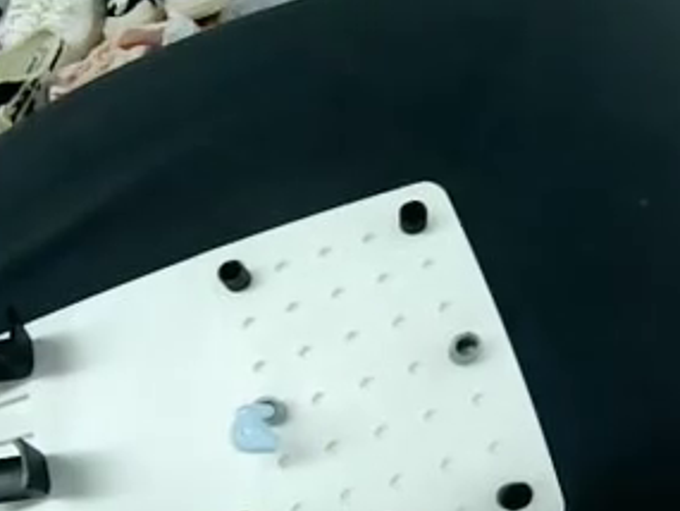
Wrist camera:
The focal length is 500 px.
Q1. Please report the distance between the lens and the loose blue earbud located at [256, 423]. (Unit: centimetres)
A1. 16.2

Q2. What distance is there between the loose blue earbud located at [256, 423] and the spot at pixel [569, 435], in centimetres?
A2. 12.5

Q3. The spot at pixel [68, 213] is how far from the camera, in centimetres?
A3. 25.8

